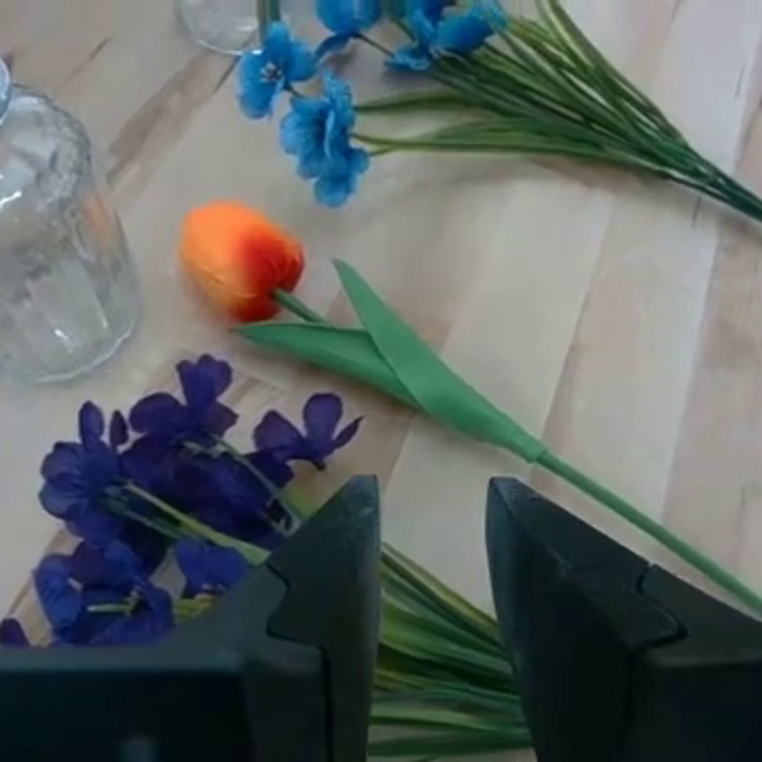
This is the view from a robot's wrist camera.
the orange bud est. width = 3.9 cm.
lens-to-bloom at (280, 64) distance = 24.6 cm.
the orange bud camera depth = 22.6 cm.
